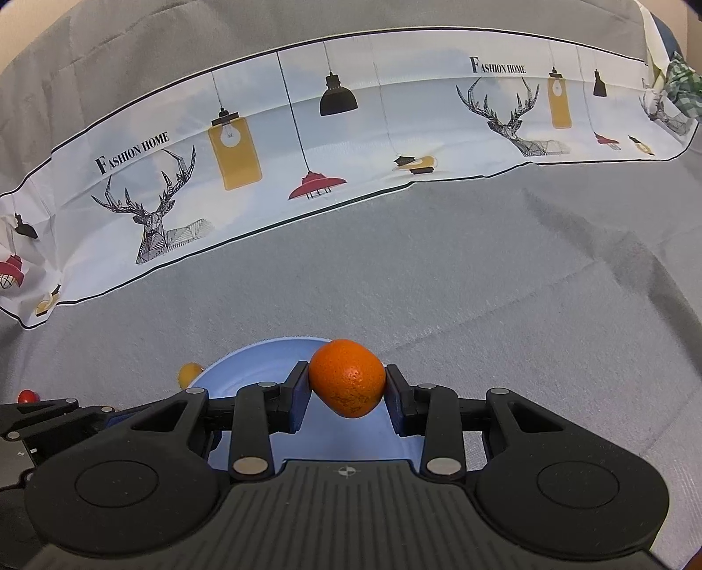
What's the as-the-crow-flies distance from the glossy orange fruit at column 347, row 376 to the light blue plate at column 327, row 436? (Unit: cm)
approx. 11.8 cm
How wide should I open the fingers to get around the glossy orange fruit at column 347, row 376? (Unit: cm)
approx. 3.2 cm
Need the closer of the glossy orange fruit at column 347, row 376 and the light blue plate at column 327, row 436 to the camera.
the glossy orange fruit
